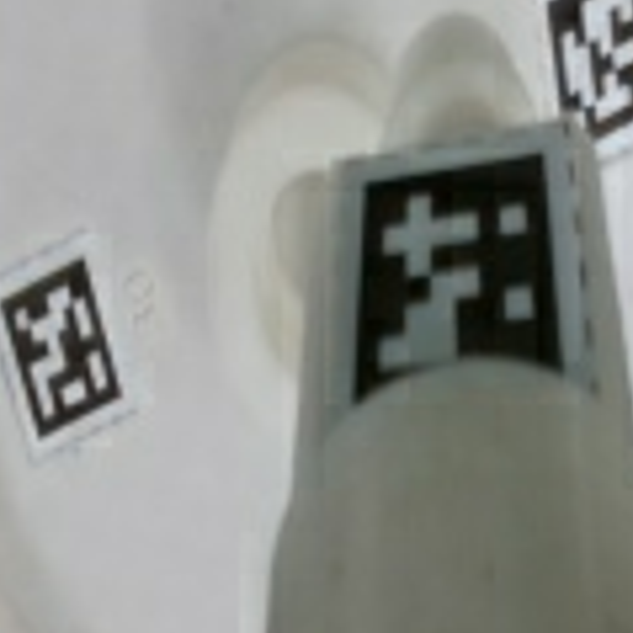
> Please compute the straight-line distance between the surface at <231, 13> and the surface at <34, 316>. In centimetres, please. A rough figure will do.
Around 6 cm, point to point.
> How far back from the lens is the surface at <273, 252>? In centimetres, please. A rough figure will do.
19 cm.
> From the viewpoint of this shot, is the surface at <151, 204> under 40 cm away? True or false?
True.
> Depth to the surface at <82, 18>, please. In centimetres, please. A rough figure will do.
Maybe 19 cm.
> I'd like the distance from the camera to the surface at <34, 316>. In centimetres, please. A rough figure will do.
20 cm, roughly.
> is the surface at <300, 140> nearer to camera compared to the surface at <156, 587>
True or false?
True.
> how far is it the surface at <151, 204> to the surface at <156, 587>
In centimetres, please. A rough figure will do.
About 6 cm apart.
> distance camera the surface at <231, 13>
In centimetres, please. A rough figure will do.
It's roughly 18 cm from the lens.
